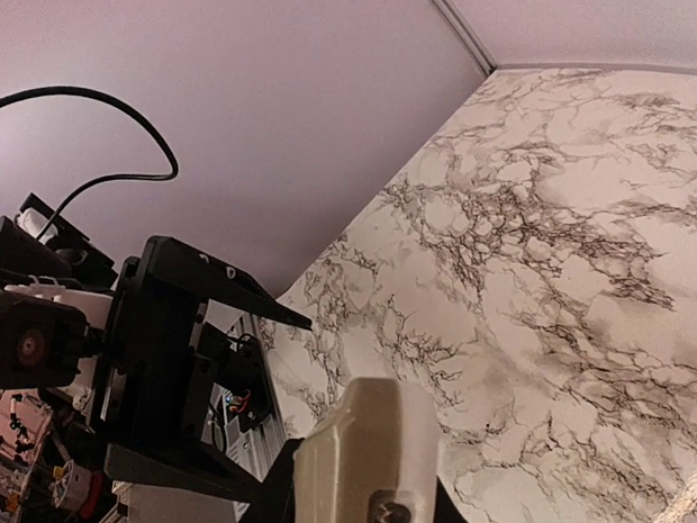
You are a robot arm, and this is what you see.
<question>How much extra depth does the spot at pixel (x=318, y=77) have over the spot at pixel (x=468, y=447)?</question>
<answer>36.9cm</answer>
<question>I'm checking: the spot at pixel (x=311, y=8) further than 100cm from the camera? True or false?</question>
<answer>false</answer>
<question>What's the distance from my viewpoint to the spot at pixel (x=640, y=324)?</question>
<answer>25.2cm</answer>
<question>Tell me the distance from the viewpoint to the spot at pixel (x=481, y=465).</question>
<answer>28.1cm</answer>
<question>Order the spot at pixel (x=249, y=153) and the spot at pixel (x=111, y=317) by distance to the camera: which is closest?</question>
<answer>the spot at pixel (x=111, y=317)</answer>
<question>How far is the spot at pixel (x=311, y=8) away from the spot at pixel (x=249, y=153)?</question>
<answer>30.4cm</answer>
